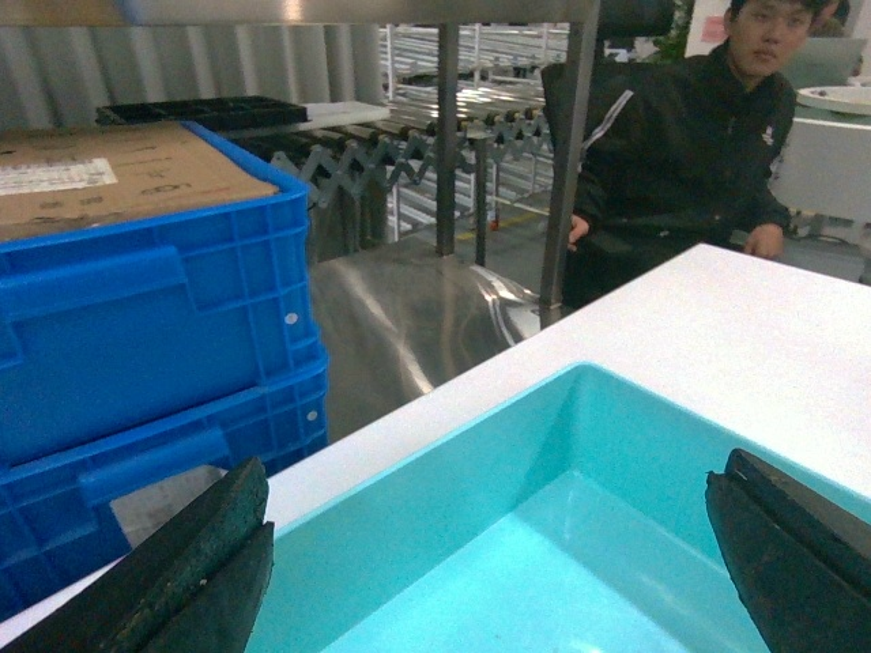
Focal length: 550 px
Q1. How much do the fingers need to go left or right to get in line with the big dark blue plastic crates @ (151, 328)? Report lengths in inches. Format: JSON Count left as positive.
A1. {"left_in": 8.7}

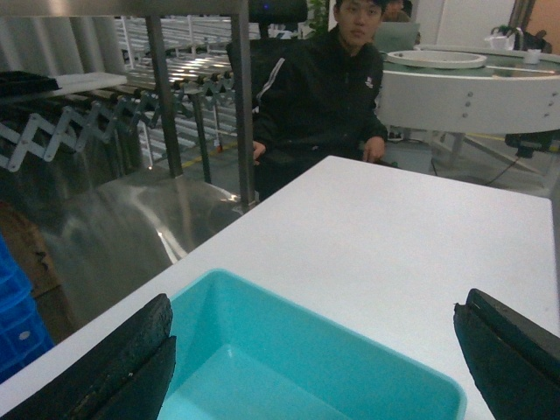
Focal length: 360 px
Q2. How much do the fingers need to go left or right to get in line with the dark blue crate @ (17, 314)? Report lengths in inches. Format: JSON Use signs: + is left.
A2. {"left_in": 12.5}

